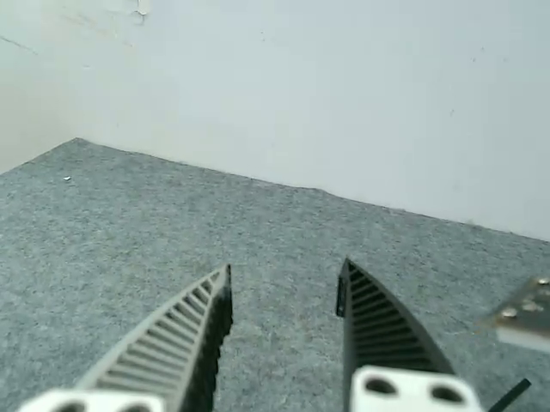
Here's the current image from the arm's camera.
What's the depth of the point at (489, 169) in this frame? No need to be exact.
Depth: 0.43 m.
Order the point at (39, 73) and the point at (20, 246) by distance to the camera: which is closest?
Going with the point at (20, 246).
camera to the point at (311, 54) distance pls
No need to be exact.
About 0.42 m.
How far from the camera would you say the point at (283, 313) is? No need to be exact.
Estimated at 0.32 m.
